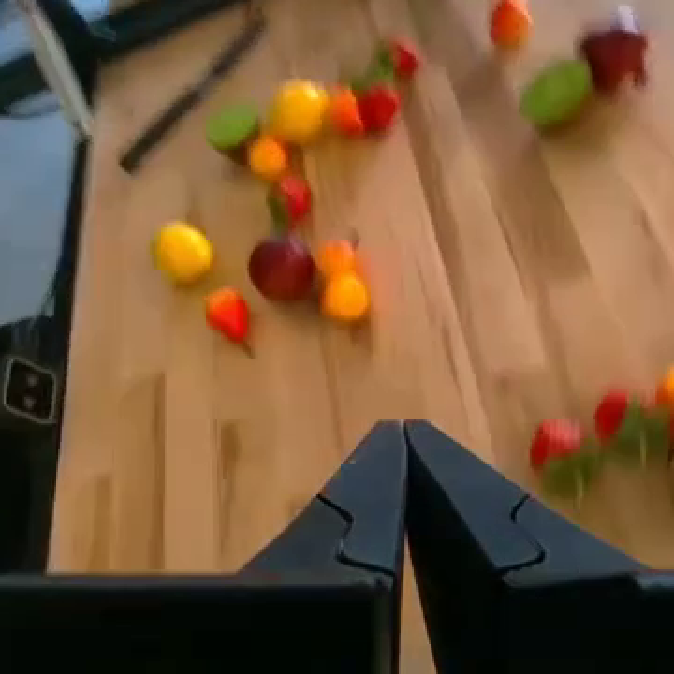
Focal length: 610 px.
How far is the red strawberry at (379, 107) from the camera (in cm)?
46.4
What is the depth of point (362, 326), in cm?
41.0
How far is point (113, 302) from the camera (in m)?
0.50
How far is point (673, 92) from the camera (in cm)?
41.0
